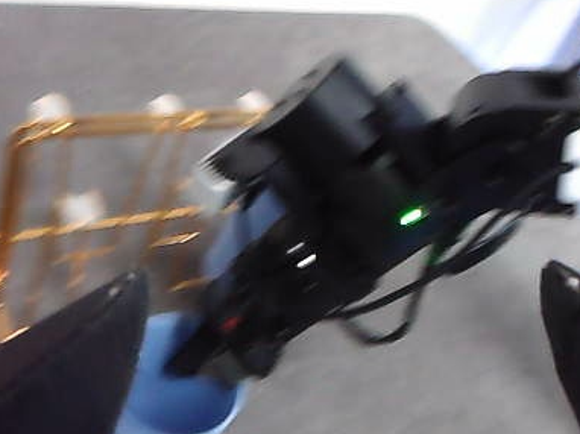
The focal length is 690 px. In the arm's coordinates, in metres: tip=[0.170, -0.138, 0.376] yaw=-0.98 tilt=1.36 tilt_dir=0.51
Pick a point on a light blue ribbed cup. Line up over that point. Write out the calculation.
Light blue ribbed cup: pixel (173, 416)
Going straight down, the gripper lands: below the picture
Gap right in the picture ≈ 0.005 m
Gap up in the picture ≈ 0.194 m
Picture right, in the arm's axes = (cos(yaw), sin(yaw)) = (cos(-0.98), sin(-0.98)) = (0.557, -0.830)
Picture up, in the arm's axes = (-sin(yaw), cos(yaw)) = (0.830, 0.557)
Move = gap right · picture right + gap up · picture up = 0.005 · (0.557, -0.830) + 0.194 · (0.830, 0.557) = (0.164, 0.104) m
Target = tip + move = (0.170, -0.138) + (0.164, 0.104) = (0.334, -0.034) m
Length of the move = √(0.164² + 0.104²) = 0.194 m
Already lined up (within 0.02 m)? 0.194 ≥ 0.02, so no
